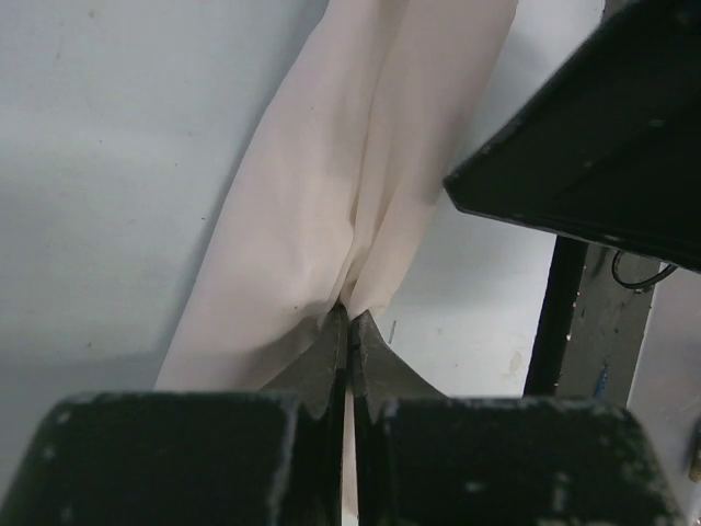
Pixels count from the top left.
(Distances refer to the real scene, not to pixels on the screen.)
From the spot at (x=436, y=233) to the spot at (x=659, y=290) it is 26.6 centimetres.
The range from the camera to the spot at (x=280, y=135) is 12.3 centimetres.
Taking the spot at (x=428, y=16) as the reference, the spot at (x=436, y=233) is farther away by 3.7 centimetres.
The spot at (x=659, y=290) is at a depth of 33.7 centimetres.
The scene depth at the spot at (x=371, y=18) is 13.0 centimetres.
